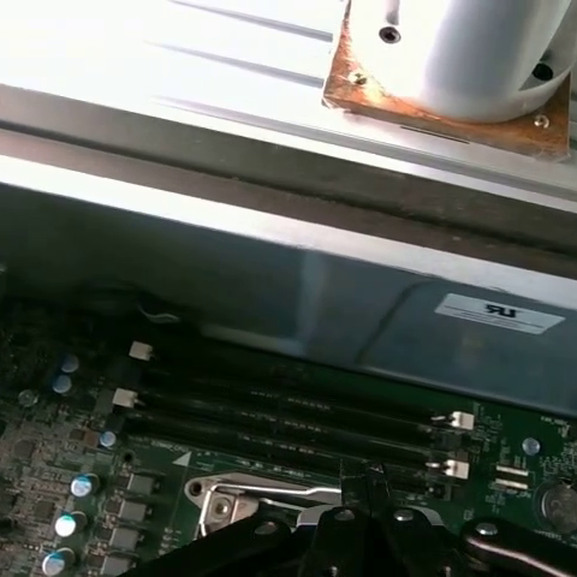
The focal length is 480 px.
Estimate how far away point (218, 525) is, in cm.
19.3
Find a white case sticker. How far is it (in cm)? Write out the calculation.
Location: (501, 315)
Edge pixels: (442, 302), (552, 326)
Apparent size = sqrt((552 - 442)**2 + (326 - 302)**2) = 113 px
Real size ~ 3.0 cm
Distance from the camera = focal length * real size / apparent size = 480 * 3.0 / 113 = 12.7 cm
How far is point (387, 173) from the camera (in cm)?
8.6
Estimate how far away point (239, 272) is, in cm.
14.6
